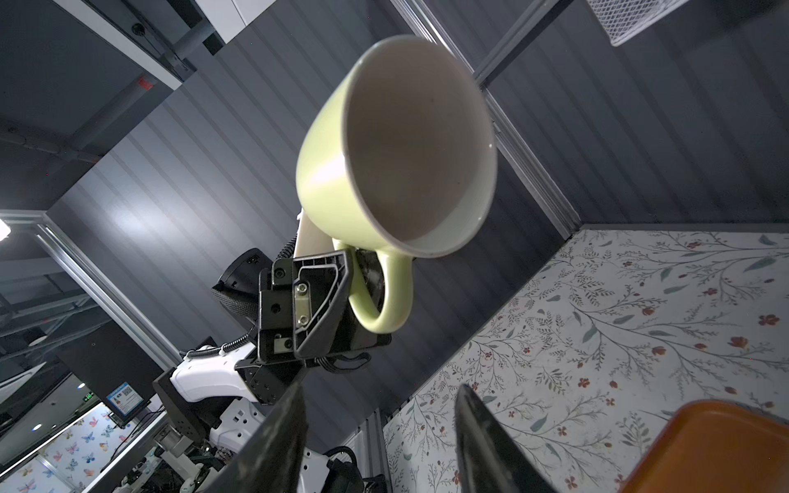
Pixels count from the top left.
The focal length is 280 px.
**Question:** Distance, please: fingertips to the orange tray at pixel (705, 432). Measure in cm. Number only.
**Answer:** 42.7

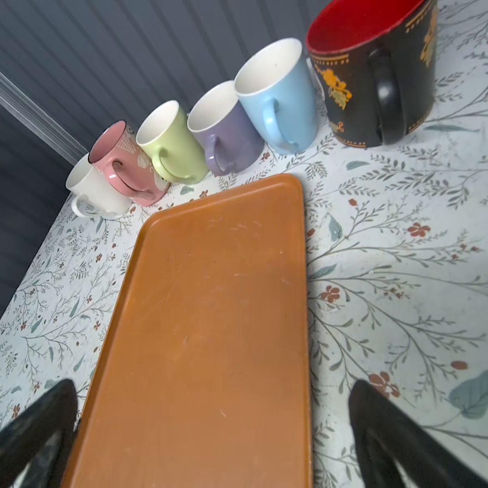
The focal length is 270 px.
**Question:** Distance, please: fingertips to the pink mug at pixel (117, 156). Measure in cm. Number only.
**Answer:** 38.9

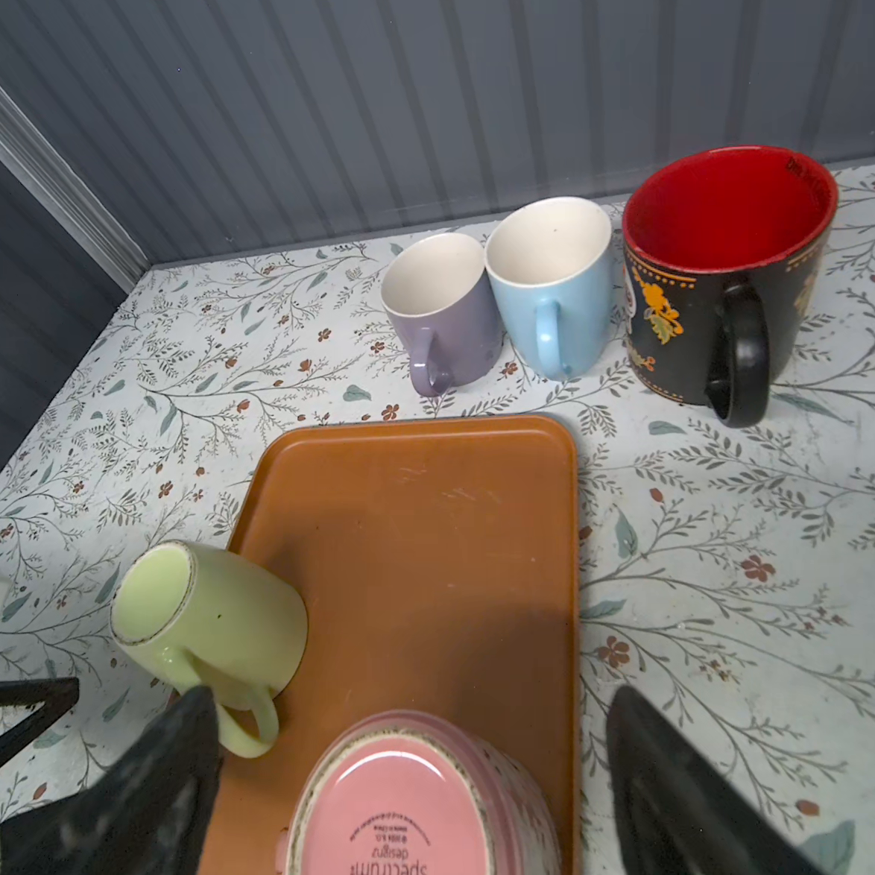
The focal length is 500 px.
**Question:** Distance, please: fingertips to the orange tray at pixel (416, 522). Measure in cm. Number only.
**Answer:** 27.2

